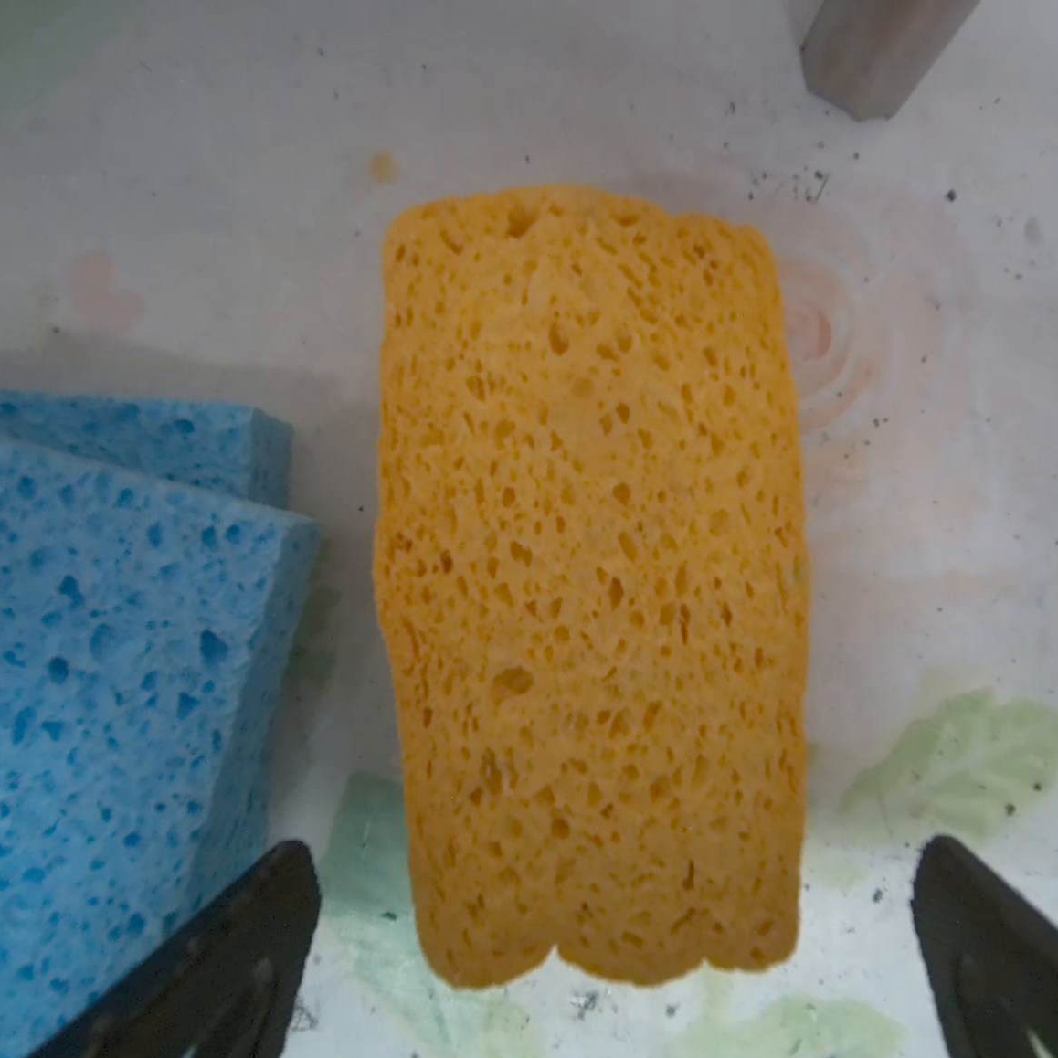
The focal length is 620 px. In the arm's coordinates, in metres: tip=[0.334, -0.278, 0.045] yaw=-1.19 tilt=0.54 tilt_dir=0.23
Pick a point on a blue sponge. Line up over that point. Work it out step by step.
Blue sponge: at (29, 614)
Where the gripper would land: (614, 884)
Gap right in the picture ~ -0.085 m
Gap up in the picture ~ 0.040 m
Picture right, in the arm's axes = (cos(yaw), sin(yaw)) = (cos(-1.19), sin(-1.19)) = (0.372, -0.928)
Picture up, in the arm's axes = (-sin(yaw), cos(yaw)) = (0.928, 0.372)
Move = gap right * picture right + gap up * picture up = -0.085 * (0.372, -0.928) + 0.040 * (0.928, 0.372) = (0.005, 0.094) m
Goal = tip + move = (0.334, -0.278) + (0.005, 0.094) = (0.339, -0.184) m
Length of the move = sqrt(0.005**2 + 0.094**2) = 0.094 m
Lined up to begin with (within 0.02 m)? 0.094 >= 0.02, so no
